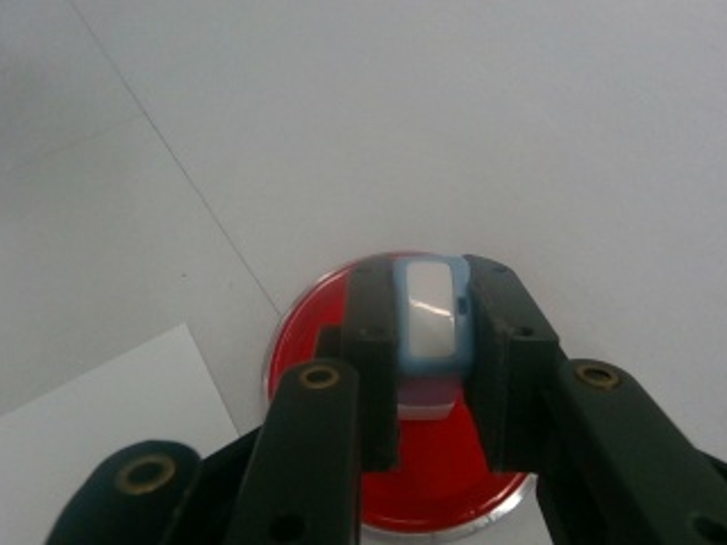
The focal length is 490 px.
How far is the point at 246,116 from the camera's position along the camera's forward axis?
20.1cm

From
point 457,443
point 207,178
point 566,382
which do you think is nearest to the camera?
point 566,382

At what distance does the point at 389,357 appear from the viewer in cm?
7.6

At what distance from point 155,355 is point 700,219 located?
7.43 inches

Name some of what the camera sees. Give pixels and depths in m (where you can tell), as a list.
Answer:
- red ink dish [312, 330]
- pale blue stamp [428, 325]: 0.088 m

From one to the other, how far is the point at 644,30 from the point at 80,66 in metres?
0.256

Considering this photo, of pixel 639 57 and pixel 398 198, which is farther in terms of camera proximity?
pixel 639 57

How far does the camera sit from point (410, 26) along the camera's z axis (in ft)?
0.753

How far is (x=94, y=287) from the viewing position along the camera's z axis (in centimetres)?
16.3

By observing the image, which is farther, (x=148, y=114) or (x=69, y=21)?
(x=69, y=21)

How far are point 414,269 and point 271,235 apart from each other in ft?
0.294

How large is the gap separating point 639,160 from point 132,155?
0.195 metres

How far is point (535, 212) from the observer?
0.569 ft

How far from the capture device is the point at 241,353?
15.0 centimetres

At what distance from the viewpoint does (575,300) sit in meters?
0.155

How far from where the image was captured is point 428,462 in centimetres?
12.0

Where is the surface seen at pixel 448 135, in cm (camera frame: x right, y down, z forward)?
(3.4, -5.4, 19.4)

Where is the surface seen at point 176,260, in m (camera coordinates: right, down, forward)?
(-0.063, -0.004, 0.168)
